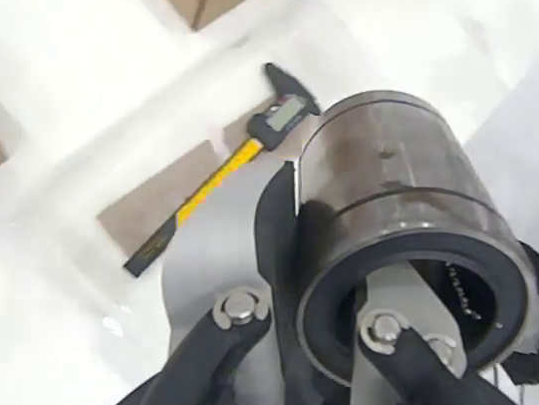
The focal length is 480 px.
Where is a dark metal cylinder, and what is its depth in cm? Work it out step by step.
Pixel: (390, 187)
Opposite edges: (300, 243), (505, 222)
Size in the image = √((505 - 300)² + (243 - 222)²) = 206 px
True size ≈ 4.9 cm
Depth = focal length × true size / size in the image = 480 × 4.9 / 206 = 11.4 cm
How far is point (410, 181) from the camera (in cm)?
11.4
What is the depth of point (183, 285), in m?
0.102
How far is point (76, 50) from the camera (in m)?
0.396
